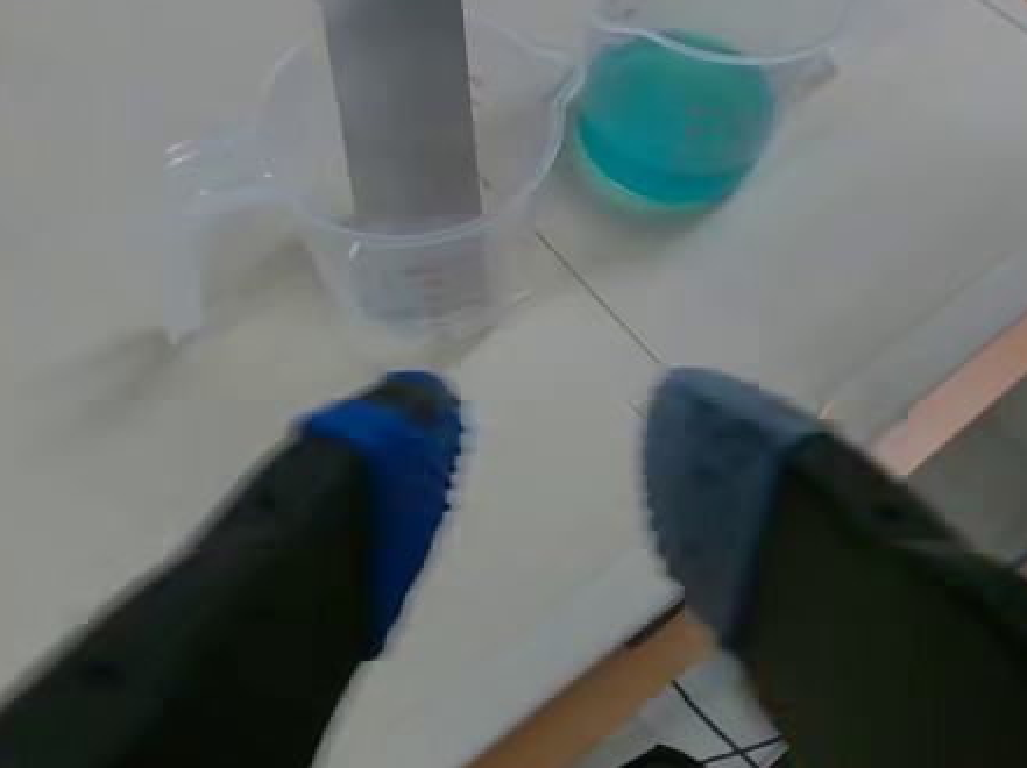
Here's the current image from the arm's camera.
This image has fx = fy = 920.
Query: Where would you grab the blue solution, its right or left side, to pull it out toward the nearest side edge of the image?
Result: right
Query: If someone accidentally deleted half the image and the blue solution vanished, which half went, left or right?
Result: right
